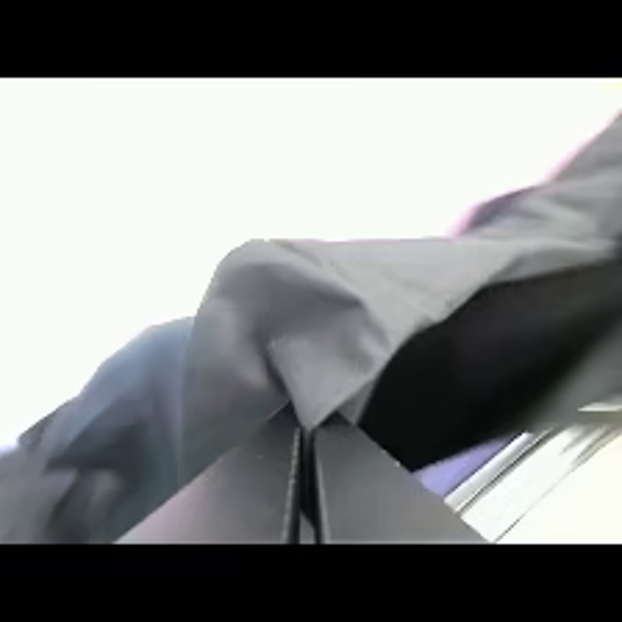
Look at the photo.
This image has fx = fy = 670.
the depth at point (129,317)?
Approximately 24.2 inches.

